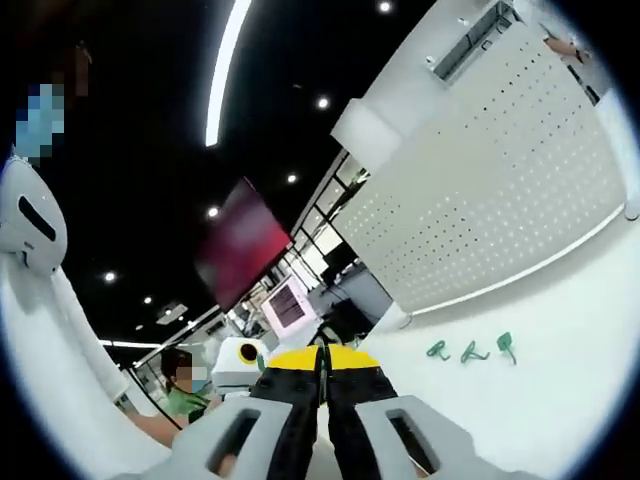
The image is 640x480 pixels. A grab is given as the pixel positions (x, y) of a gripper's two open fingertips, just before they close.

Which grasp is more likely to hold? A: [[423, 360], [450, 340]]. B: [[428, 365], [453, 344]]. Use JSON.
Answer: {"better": "A", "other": "misses"}

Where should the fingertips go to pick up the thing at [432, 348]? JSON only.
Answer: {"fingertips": [[425, 360], [449, 340]]}

